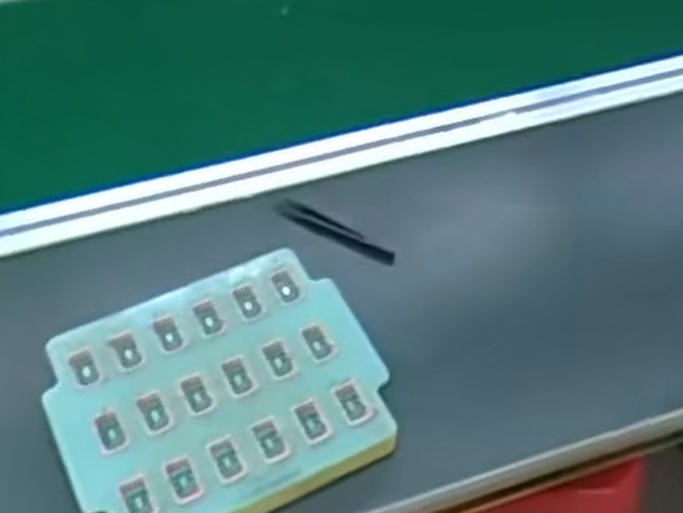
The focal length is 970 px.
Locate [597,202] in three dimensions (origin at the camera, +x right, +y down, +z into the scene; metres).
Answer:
(0.259, -0.055, 0.981)

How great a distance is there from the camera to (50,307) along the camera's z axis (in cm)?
81.5

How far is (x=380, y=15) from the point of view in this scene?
1.20 meters

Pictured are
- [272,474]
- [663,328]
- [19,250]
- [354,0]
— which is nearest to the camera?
[272,474]

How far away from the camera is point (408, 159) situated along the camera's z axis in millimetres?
866

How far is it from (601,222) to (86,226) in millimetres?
516

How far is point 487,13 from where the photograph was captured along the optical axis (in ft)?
4.07

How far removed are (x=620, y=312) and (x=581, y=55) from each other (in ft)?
1.49

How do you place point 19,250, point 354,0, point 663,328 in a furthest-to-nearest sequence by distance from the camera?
point 354,0 → point 663,328 → point 19,250

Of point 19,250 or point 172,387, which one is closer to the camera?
point 172,387

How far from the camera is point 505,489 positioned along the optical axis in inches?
28.54

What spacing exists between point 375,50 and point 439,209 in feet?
1.31

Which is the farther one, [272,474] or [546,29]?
[546,29]

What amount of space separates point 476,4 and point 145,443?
78.4cm

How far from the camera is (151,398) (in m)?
0.68

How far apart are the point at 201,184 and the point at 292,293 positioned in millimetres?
148

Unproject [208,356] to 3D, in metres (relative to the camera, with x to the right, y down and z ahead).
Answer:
(-0.096, 0.072, 0.700)

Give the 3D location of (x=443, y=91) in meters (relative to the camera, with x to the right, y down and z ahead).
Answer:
(0.140, -0.227, 1.329)

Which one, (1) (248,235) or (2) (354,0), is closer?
(1) (248,235)

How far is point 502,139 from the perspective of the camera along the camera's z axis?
895 millimetres

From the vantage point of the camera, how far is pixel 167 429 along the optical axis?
0.67m

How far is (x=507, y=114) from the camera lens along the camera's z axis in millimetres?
895

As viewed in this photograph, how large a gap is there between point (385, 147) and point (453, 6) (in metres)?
0.42
